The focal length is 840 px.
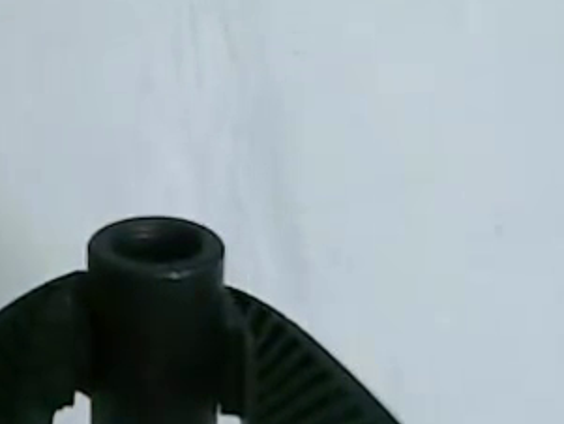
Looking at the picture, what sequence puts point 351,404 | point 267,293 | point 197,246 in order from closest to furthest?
point 351,404, point 197,246, point 267,293

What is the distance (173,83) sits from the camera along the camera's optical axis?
21.5 centimetres

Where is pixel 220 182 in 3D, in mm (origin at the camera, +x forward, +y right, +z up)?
(209, -15, 7)

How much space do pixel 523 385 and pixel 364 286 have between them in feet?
0.138

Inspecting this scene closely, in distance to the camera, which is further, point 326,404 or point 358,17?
point 358,17

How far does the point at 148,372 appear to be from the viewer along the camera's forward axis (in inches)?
4.94

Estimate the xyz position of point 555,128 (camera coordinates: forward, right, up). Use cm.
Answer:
(22.4, 6.9, 2.1)

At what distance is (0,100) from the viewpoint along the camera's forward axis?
8.20 inches

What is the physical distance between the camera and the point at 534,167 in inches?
8.66

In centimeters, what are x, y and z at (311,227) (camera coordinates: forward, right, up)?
(20.9, 0.7, -0.4)

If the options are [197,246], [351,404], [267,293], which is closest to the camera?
[351,404]

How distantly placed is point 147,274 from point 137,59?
109 millimetres

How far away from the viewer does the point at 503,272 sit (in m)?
0.212

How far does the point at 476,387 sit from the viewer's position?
8.00 inches

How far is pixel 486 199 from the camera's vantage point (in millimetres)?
216

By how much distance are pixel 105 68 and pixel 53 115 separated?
19 mm

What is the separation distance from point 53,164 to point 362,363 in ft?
0.291

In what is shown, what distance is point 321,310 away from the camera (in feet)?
0.668

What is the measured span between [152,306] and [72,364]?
0.59 inches

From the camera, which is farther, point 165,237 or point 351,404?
point 165,237

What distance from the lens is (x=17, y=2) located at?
0.217 meters

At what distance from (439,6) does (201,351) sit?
13.8 cm

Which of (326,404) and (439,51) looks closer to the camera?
(326,404)
